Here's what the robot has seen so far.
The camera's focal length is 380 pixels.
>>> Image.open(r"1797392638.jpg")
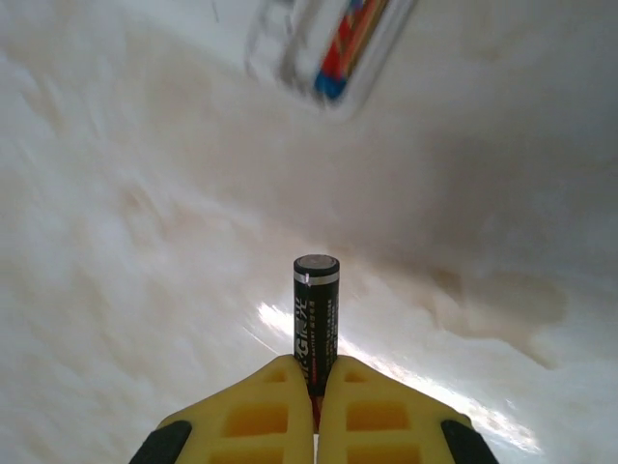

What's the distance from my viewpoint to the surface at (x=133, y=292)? Depth: 0.172m.
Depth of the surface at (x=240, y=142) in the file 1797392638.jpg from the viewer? Estimated at 0.142m.
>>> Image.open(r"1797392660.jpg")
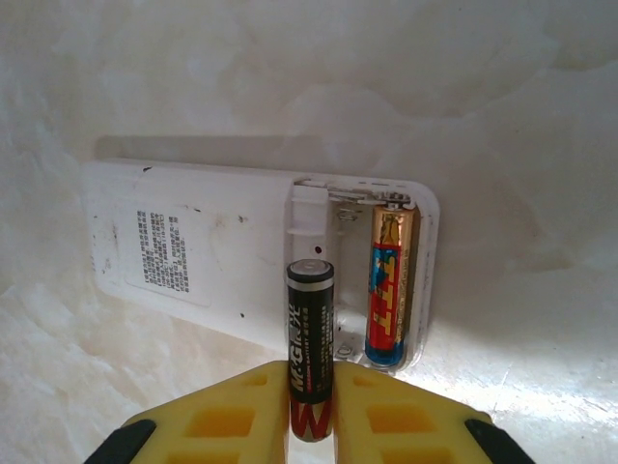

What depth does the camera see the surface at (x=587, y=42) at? Looks like 0.078m.
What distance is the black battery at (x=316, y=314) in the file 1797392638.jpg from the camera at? That's 0.082m.
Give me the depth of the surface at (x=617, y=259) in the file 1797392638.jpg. Depth: 0.106m.
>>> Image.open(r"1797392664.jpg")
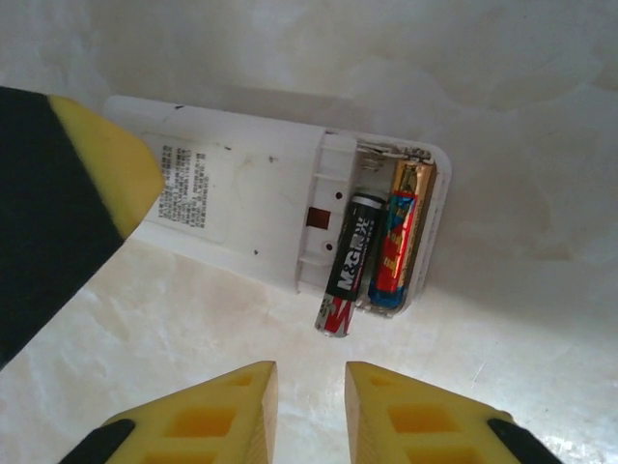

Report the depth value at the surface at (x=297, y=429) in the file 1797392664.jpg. Approximately 0.147m.
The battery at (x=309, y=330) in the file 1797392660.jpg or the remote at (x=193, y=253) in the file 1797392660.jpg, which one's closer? It looks like the battery is nearer.
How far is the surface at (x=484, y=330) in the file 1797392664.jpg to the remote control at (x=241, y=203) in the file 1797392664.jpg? About 0.083m apart.
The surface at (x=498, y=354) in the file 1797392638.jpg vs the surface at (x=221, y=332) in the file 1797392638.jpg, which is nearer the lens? The nearer one is the surface at (x=498, y=354) in the file 1797392638.jpg.
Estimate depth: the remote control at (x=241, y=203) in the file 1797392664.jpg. Estimated at 0.120m.
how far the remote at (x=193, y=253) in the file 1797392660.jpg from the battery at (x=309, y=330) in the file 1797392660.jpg Best guess: 0.054m.
